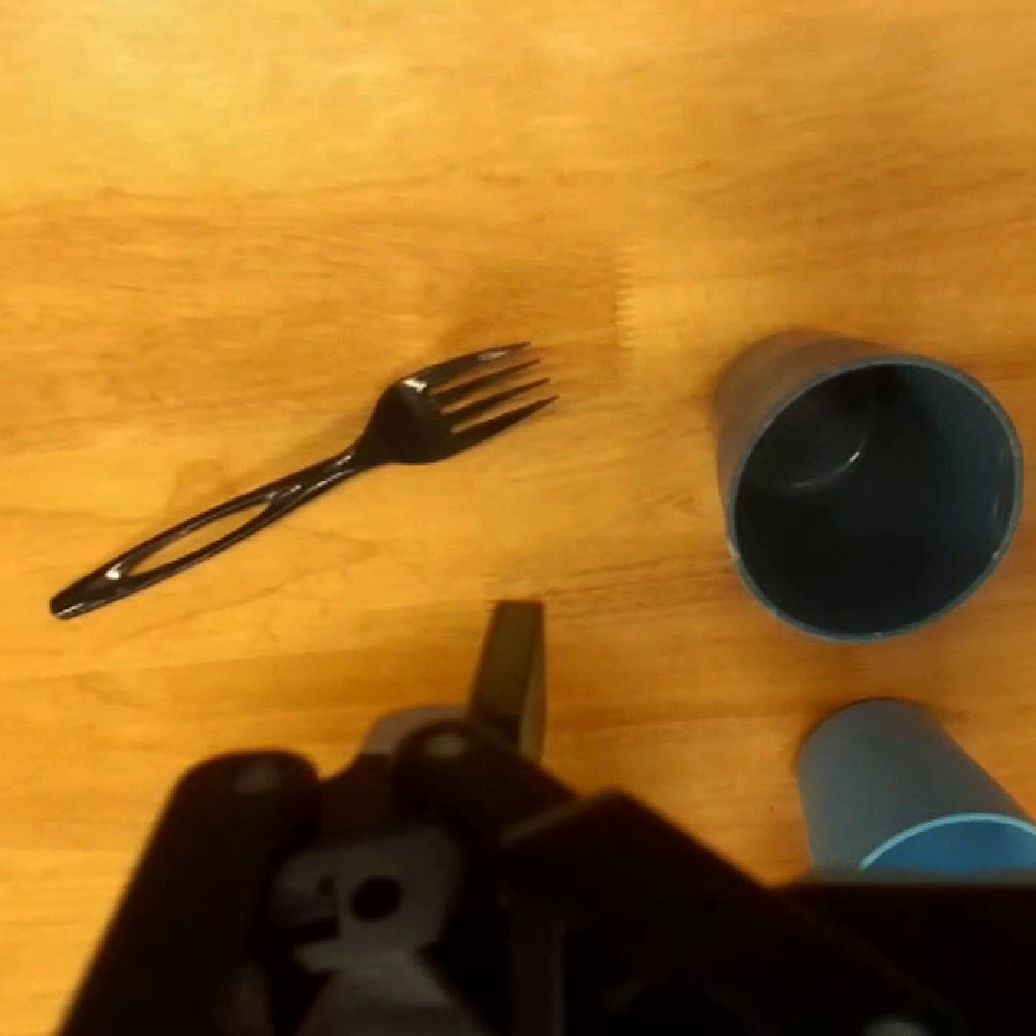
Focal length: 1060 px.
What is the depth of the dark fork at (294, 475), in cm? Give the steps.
Real size ≈ 14.1 cm
Edge pixels: (115, 556), (516, 376)
Size in pixels = √((516 - 115)² + (556 - 376)²) = 440 px
Distance from the camera = focal length · real size / size in pixels = 1060 · 14.1 / 440 = 34.0 cm
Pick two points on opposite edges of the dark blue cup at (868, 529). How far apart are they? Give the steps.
Real size ≈ 7.9 cm
Edge pixels: (868, 343), (868, 639)
Size in pixels = 639 - 343 = 296 px
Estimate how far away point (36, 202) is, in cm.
29.9
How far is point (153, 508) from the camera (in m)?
0.335
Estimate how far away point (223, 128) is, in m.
0.297
